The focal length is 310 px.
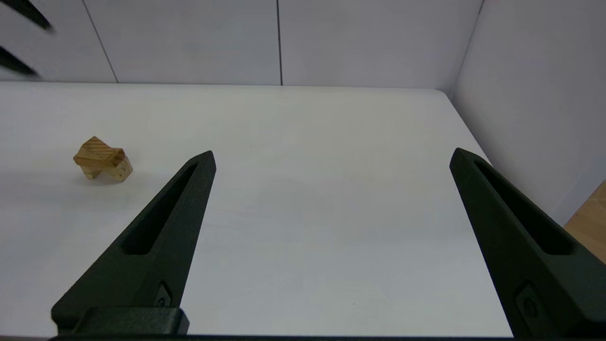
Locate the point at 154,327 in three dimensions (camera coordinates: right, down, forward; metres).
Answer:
(-0.029, 0.030, 0.058)

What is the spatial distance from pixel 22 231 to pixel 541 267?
0.49 meters

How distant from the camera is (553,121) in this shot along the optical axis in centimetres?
36.4

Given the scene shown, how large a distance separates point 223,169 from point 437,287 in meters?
0.32

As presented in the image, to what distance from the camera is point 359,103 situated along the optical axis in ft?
2.04

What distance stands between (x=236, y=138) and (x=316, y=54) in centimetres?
25.7

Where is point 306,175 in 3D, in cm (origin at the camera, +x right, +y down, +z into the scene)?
(0.4, 0.4, 44.2)

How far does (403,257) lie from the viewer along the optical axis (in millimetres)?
331

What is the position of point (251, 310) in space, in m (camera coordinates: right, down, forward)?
(-0.049, 0.130, 0.285)

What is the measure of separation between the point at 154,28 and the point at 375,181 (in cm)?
53.3

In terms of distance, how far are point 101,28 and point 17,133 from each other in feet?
0.84

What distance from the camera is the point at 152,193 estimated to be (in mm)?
412

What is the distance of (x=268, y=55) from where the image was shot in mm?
636

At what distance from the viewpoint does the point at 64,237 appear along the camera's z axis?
354 mm

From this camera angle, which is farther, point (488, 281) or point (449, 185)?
point (449, 185)

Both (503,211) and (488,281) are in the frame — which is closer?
(503,211)

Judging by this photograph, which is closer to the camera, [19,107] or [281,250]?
[281,250]

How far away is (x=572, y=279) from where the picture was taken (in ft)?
0.23

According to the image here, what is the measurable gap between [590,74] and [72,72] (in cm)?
90.3

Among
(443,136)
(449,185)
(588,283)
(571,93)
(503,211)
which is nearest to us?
(588,283)

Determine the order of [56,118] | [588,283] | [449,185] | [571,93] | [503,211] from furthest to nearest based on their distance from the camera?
[56,118] > [449,185] > [571,93] > [503,211] > [588,283]

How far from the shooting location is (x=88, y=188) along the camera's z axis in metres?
0.42

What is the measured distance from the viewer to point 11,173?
444 millimetres
